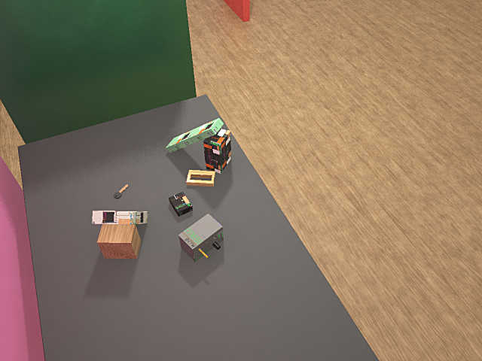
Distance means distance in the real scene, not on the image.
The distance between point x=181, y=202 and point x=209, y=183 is 10cm.
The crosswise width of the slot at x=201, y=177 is 2cm.
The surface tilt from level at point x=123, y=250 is 90 degrees.
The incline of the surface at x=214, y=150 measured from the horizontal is 90 degrees.
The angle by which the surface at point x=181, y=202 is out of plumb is 90 degrees.
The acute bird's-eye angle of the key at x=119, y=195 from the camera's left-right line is 60 degrees.
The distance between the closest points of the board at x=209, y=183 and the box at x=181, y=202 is 4cm.
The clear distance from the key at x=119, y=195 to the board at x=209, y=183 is 16cm.
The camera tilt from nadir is 41 degrees.
